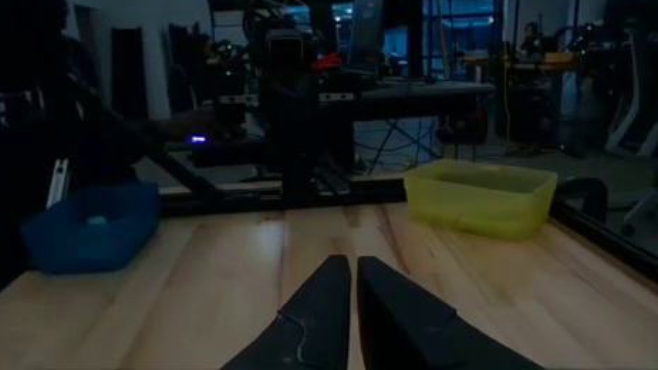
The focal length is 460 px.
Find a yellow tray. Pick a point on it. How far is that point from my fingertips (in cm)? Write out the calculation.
Where the fingertips would meet: pixel (354, 275), depth ≈ 10.9 cm
Yellow tray: pixel (478, 197), depth ≈ 61.4 cm
Ahead = object depth − fingertip depth = 61.4 − 10.9 = 50.5 cm
Right of the fingertips ≈ 21.4 cm
Down from the fingertips ≈ -1.8 cm
Distance = √(ahead² + right² + down²) = √(50.5² + 21.4² + (-1.8)²) = 54.9 cm
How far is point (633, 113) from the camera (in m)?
2.56
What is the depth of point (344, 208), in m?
0.75
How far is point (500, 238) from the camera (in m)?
0.60
